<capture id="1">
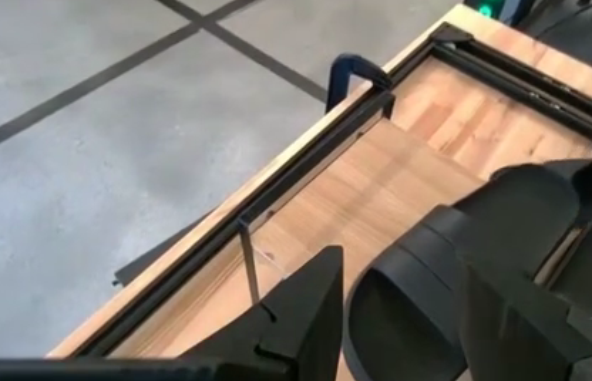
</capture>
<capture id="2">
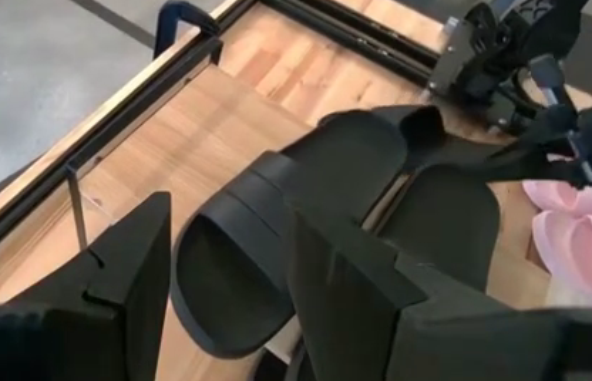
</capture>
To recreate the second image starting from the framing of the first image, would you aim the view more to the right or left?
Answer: right
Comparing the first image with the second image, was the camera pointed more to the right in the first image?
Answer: no
